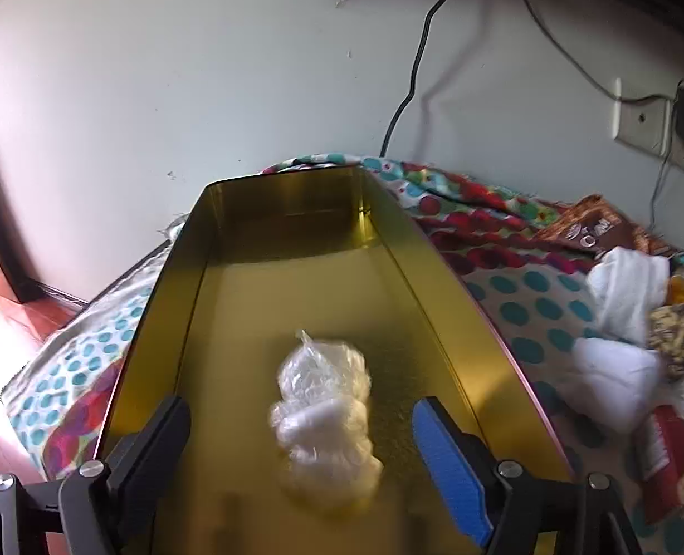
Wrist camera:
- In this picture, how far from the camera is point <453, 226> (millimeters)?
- 323 mm
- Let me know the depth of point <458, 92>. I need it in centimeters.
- 36.8 cm
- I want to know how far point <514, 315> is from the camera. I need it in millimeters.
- 217 mm
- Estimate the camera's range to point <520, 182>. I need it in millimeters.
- 400 mm
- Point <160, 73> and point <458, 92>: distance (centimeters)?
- 48.5 cm
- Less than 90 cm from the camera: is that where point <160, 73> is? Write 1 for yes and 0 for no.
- 1
